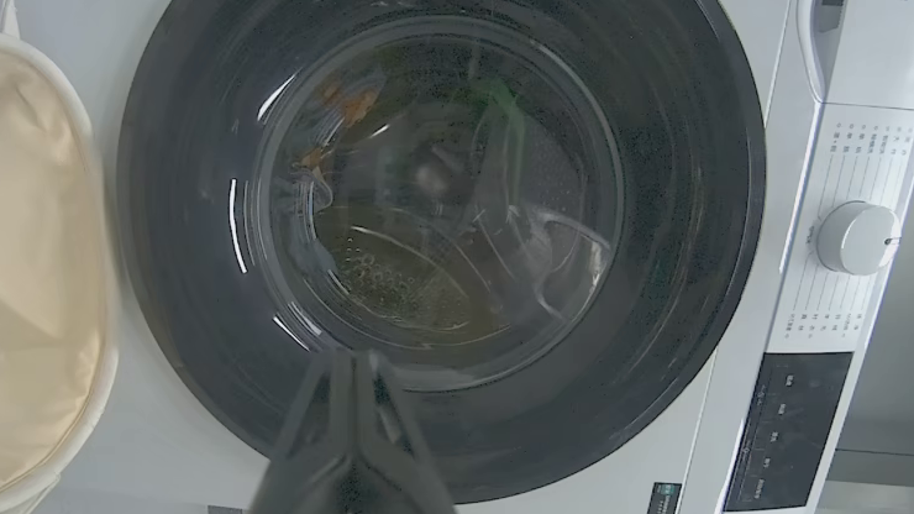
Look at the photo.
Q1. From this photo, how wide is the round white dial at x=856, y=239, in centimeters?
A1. 5.5 centimeters

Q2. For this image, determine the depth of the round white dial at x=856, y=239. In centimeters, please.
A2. 45.4 centimeters

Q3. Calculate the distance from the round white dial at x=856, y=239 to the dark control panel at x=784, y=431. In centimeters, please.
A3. 17.7 centimeters

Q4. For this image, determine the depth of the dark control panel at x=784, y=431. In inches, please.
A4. 20.5 inches

